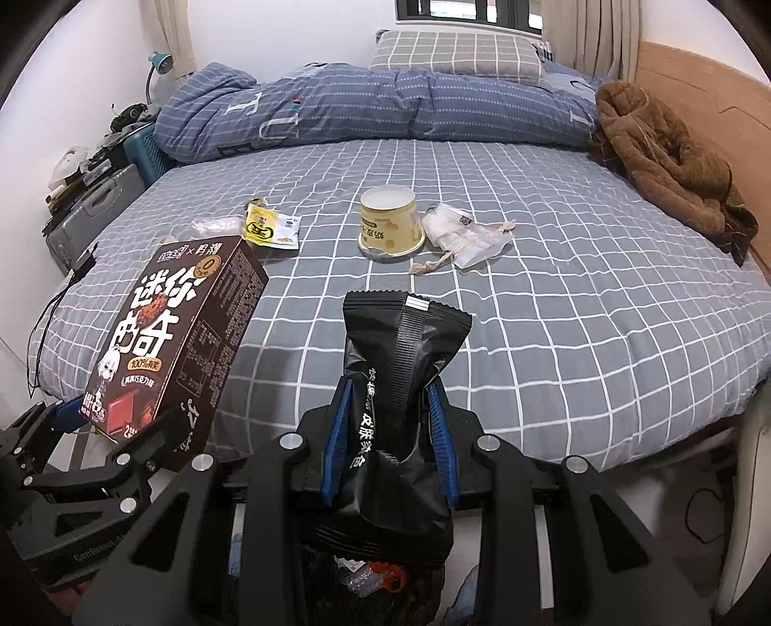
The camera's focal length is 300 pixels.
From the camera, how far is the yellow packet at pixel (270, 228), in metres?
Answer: 0.385 metres.
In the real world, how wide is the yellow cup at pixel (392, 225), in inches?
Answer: 2.8 inches.
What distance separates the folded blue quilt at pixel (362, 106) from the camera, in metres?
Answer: 0.686 metres.
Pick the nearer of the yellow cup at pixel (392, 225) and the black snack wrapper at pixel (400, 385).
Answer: The black snack wrapper.
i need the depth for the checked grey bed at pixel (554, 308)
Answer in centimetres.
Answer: 29.4 centimetres.
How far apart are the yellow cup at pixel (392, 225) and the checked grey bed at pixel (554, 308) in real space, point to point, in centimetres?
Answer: 20.6 centimetres.
